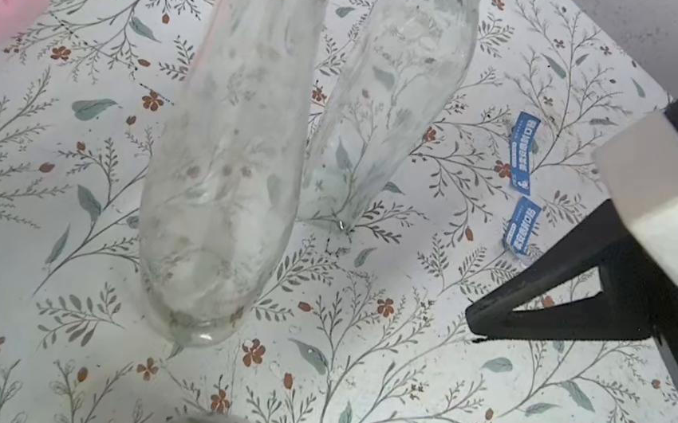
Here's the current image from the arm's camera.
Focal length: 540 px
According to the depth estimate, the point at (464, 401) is 38.9 cm from the camera.
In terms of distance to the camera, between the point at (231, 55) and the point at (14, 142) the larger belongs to the point at (14, 142).
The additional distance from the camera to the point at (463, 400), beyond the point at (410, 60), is 12.0 cm.
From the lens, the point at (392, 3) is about 26.3 cm away.
